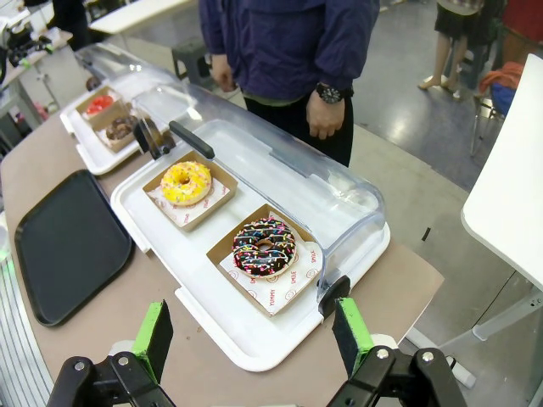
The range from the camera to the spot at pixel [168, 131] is 595 millimeters.
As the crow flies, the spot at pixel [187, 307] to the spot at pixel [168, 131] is 363 millimeters.
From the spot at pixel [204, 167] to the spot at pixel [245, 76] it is 308 millimeters.
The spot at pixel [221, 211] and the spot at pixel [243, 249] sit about 115 millimeters from each other.
